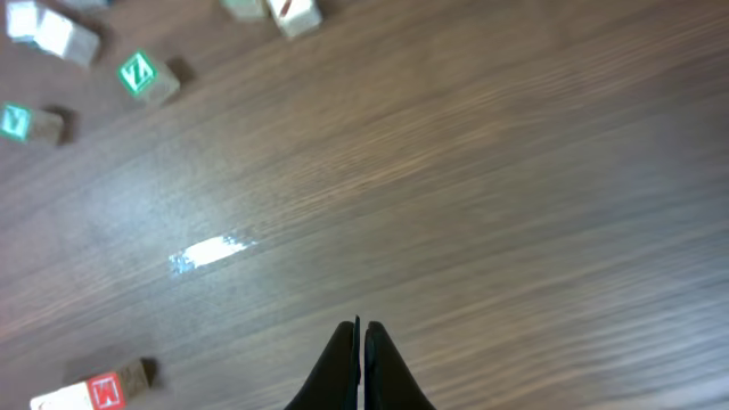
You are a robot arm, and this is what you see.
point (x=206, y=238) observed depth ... 13.0 in
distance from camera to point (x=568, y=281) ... 11.3 in
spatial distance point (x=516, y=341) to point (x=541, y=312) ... 1.2 in
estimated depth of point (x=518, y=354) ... 11.4 in
